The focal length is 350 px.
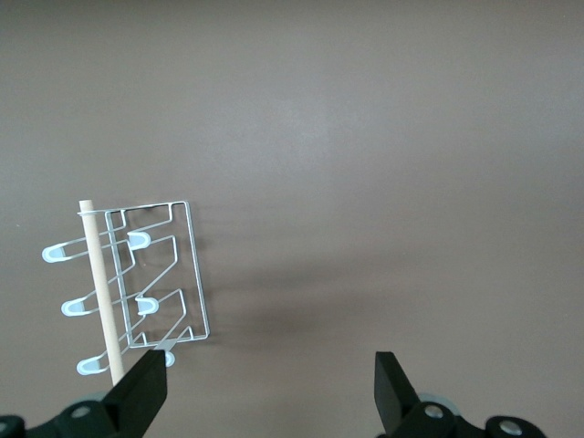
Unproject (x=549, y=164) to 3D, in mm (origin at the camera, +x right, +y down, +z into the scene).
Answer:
(401, -92, 551)

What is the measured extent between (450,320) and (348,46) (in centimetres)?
46.6

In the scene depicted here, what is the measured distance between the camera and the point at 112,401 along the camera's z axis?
11.4 cm

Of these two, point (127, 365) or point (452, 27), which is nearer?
point (452, 27)

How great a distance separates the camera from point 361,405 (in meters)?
0.597

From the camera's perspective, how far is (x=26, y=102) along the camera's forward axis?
542 millimetres

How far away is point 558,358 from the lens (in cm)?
58.7

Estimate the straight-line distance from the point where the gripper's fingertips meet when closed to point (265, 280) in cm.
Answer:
41.2

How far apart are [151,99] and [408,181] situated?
0.419 metres

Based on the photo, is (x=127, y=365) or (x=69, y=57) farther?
(x=127, y=365)

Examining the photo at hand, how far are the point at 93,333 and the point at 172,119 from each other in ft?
1.232

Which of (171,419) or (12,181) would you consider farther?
(171,419)

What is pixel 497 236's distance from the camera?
56.5 cm

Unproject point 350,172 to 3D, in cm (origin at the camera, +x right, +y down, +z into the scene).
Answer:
(8.7, -8.0, 55.3)

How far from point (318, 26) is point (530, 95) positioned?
342 mm

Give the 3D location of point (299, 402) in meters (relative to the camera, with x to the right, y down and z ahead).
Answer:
(0.008, 0.305, 0.597)

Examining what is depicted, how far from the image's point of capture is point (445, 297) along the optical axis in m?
0.576

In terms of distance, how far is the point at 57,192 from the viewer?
1.829 ft

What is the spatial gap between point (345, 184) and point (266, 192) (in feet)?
0.406

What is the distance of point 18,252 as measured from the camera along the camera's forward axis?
0.568 m

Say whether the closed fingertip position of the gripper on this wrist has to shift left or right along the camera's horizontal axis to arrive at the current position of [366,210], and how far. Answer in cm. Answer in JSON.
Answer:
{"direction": "right", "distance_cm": 12.3}

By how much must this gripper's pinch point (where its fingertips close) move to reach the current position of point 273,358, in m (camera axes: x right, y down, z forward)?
(-0.026, 0.163, 0.424)

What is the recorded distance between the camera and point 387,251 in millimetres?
567

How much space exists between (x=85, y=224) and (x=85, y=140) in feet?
0.740

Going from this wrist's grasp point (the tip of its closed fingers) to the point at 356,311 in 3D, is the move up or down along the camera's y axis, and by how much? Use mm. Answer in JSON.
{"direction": "down", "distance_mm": 83}
